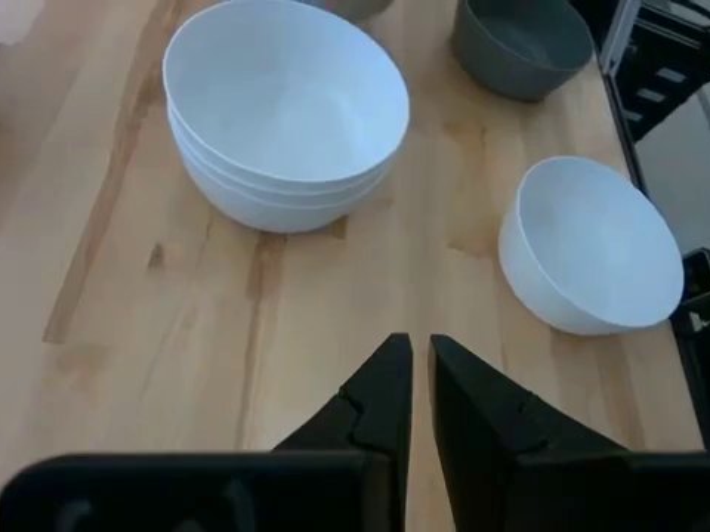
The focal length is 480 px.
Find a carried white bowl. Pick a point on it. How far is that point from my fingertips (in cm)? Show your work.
Where the fingertips would meet: pixel (421, 354), depth ≈ 11.0 cm
Carried white bowl: pixel (592, 265), depth ≈ 44.2 cm
Ahead = object depth - fingertip depth = 44.2 - 11.0 = 33.2 cm
Right of the fingertips ≈ 18.9 cm
Down from the fingertips ≈ -2.4 cm
Total distance = sqrt(ahead^2 + right^2 + down^2) = sqrt(33.2^2 + 18.9^2 + (-2.4)^2) = 38.3 cm
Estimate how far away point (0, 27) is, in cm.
35.8
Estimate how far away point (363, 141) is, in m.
0.381
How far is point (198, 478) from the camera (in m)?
0.034
